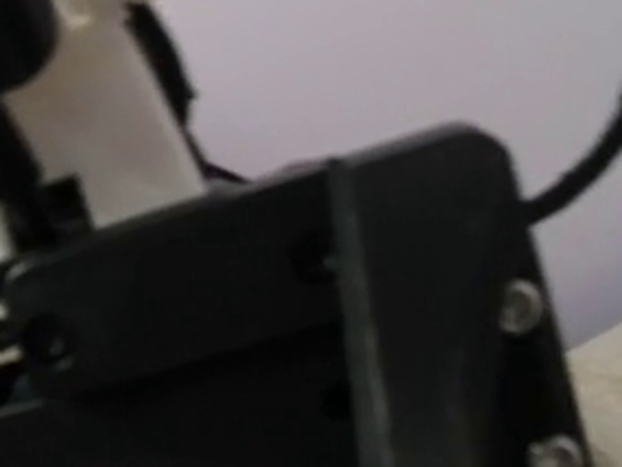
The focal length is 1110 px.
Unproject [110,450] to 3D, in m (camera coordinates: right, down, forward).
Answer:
(-0.029, 0.031, 0.156)

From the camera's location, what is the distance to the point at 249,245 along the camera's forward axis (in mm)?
146

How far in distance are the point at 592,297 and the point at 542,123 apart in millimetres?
137

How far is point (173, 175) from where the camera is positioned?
0.776ft

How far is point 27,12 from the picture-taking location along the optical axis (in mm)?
150

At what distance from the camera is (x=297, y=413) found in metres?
0.155

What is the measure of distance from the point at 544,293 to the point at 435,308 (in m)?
0.035

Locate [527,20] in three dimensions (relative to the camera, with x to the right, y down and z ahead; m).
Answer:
(0.153, -0.149, 0.780)

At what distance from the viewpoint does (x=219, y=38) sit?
739 millimetres

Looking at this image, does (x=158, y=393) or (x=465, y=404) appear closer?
(x=465, y=404)

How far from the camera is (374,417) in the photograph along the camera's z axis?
0.328ft

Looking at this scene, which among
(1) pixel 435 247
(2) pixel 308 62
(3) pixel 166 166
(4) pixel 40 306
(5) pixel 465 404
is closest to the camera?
(5) pixel 465 404

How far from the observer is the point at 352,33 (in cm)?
75.7

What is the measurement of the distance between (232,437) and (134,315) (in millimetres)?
23

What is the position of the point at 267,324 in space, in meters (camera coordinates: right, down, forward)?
(-0.006, 0.012, 0.147)

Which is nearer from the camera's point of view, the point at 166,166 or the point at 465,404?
the point at 465,404

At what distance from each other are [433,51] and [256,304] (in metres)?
0.644

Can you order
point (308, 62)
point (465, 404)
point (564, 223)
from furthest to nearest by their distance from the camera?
point (564, 223) → point (308, 62) → point (465, 404)

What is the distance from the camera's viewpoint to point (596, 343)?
76.6 centimetres

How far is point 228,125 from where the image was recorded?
2.465 feet

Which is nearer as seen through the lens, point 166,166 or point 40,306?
point 40,306

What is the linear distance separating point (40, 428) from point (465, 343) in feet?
0.243
